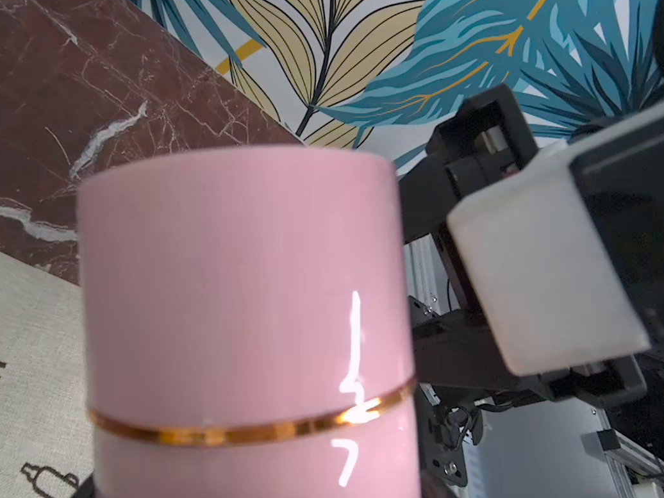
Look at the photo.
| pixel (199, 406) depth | 6.1 centimeters |
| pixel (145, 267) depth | 6.1 centimeters |
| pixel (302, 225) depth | 6.5 centimeters |
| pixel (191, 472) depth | 6.2 centimeters |
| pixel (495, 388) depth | 15.1 centimeters |
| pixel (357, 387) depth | 7.1 centimeters |
